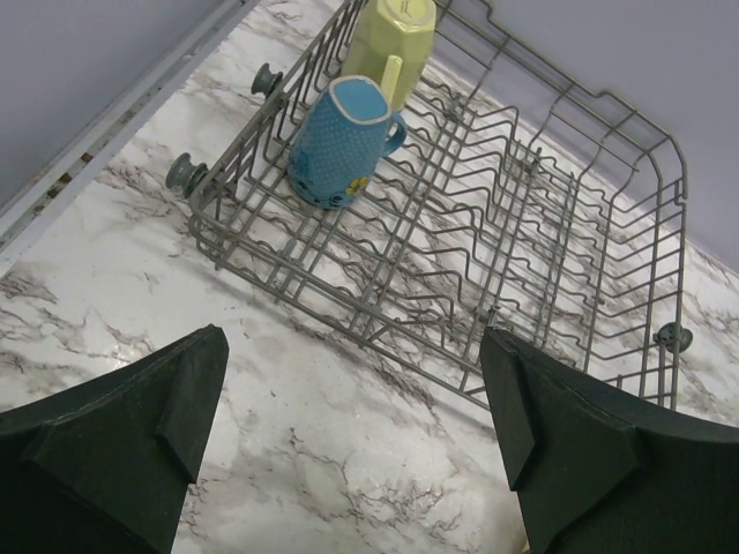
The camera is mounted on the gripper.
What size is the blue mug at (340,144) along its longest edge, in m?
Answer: 0.117
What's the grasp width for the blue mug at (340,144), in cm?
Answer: 7.4
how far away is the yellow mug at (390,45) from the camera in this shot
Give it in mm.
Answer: 424
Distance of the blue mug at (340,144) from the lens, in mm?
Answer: 370
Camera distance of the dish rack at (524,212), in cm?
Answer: 55.5
